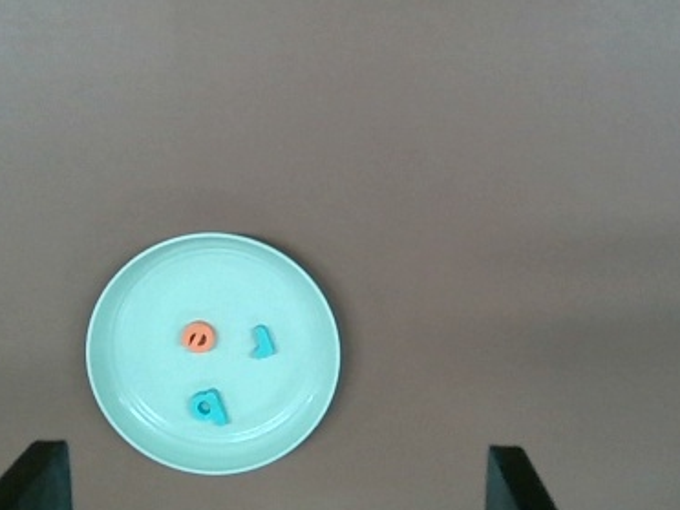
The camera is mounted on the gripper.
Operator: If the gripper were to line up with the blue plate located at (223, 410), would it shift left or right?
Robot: Left
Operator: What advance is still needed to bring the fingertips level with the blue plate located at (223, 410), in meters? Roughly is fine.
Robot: 0.40 m
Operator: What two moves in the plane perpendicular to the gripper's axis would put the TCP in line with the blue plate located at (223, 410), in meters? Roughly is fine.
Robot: Left by 0.07 m; down by 0.16 m
